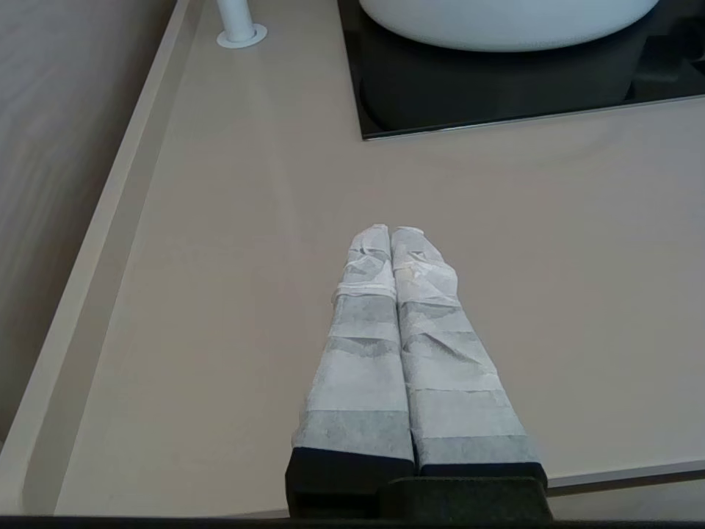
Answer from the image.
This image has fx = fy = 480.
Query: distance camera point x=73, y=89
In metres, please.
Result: 0.388 metres
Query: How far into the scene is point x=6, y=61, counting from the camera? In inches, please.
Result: 12.7 inches
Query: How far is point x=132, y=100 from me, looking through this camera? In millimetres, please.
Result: 474 millimetres
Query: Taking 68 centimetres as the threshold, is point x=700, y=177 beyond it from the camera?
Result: No
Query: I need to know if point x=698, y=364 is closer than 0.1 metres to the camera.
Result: No
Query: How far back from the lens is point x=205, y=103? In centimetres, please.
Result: 45.6 centimetres
